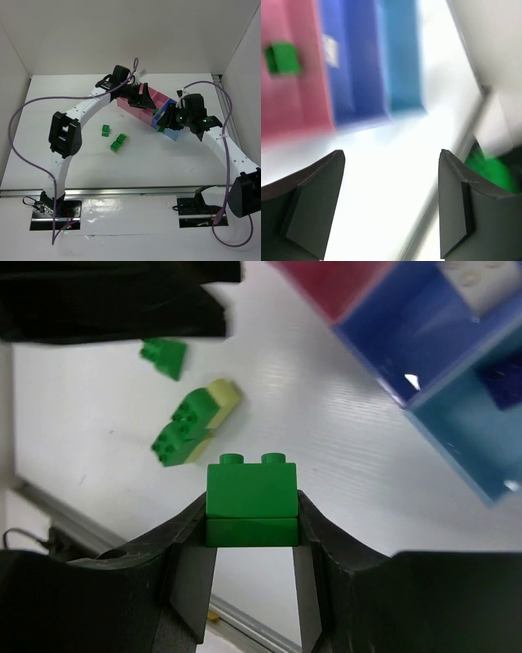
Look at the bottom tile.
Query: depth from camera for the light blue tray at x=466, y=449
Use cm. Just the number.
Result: 24.5
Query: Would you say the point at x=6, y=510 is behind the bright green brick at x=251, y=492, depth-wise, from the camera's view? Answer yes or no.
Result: yes
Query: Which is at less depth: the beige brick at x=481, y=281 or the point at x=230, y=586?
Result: beige brick at x=481, y=281
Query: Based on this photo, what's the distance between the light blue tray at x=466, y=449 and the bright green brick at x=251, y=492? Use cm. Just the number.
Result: 20.8
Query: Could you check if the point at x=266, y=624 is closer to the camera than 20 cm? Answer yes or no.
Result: no
